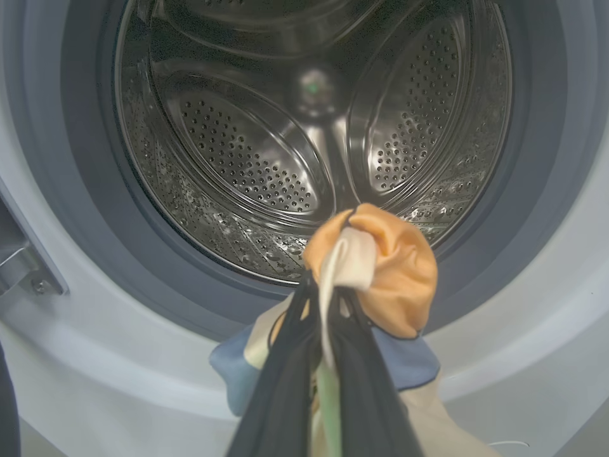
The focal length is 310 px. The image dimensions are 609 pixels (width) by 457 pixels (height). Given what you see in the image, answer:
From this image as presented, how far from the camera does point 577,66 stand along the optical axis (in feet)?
0.469

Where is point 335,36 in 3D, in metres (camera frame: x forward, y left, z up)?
(0.397, -0.041, 0.251)

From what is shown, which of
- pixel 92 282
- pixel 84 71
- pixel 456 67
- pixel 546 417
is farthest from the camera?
pixel 456 67

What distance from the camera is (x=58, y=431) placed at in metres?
0.300

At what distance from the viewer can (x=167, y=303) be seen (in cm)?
23.8

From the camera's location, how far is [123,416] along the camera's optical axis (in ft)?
0.938

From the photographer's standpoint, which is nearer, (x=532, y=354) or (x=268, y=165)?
(x=532, y=354)

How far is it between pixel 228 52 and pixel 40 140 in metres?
0.315

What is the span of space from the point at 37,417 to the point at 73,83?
29.5 centimetres

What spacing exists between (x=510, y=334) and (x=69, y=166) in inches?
13.31

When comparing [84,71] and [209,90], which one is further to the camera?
[209,90]

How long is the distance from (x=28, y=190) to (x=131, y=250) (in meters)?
0.064

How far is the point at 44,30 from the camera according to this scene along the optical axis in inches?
5.52

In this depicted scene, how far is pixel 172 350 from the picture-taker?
264mm

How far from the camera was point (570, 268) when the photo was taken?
21.7 centimetres

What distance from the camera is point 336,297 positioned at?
0.084 meters

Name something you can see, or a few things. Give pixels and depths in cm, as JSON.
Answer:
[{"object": "grey gasket", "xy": [87, 241], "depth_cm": 20.5}]

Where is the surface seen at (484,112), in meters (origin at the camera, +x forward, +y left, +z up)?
(0.428, -0.264, 0.170)
